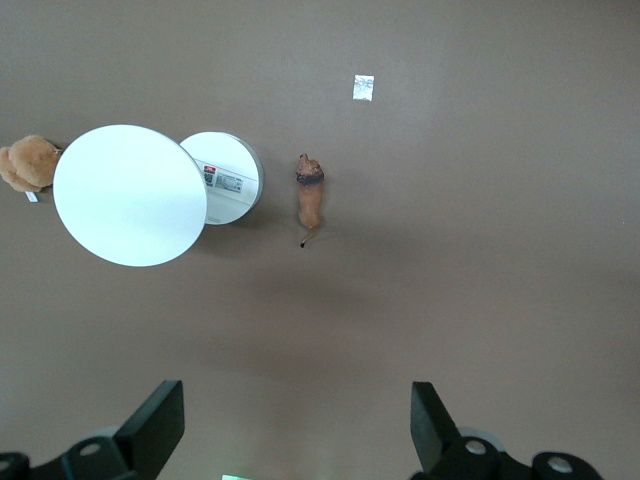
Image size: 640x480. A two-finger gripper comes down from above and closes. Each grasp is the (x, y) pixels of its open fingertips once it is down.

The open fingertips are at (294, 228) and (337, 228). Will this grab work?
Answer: No

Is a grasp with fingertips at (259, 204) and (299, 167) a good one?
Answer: No

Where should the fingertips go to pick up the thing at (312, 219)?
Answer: [[287, 183], [335, 182]]

